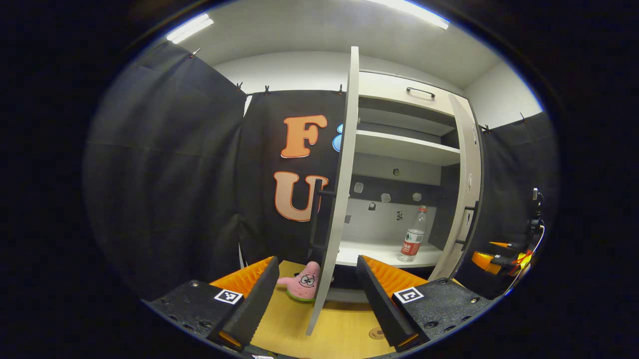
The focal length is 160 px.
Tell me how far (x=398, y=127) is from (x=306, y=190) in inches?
24.80

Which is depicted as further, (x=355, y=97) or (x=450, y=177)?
(x=450, y=177)

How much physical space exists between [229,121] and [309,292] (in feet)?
3.599

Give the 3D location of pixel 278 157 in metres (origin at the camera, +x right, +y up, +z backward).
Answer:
(-0.238, 0.167, -0.940)

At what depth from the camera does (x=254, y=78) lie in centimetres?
103.2

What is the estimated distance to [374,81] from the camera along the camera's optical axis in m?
0.459

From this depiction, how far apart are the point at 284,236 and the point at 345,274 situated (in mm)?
474

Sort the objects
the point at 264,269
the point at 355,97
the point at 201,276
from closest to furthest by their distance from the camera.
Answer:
the point at 264,269
the point at 355,97
the point at 201,276

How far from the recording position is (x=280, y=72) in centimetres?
101.3

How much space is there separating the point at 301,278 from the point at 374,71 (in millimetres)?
1016

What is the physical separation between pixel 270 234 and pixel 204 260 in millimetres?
463

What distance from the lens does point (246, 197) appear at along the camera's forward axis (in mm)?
886

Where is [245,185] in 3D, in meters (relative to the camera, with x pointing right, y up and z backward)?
(-0.431, -0.023, -0.887)

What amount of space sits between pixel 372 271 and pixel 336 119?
96.1 centimetres

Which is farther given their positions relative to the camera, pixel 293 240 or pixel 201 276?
pixel 293 240

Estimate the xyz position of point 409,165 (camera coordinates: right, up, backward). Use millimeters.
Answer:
(438, 88, -676)

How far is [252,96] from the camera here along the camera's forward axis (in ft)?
3.247

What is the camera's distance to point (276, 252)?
921mm

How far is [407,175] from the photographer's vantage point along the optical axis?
67.7 centimetres

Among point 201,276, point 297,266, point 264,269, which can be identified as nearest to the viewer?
point 264,269

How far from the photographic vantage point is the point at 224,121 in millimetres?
759

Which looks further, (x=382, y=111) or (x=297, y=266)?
(x=297, y=266)

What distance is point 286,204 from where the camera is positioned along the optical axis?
922 mm
